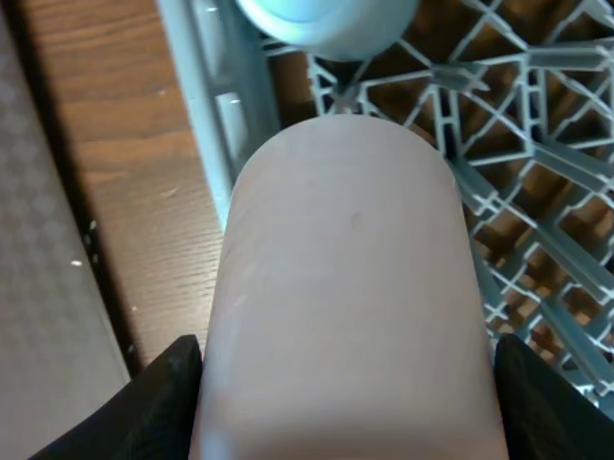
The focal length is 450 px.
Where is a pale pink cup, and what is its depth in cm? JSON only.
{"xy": [349, 268], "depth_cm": 8.1}
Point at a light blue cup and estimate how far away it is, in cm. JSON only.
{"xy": [322, 0], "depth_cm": 15.2}
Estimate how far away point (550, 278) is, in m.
0.30
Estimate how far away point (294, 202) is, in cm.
9.3
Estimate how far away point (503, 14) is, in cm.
24.6
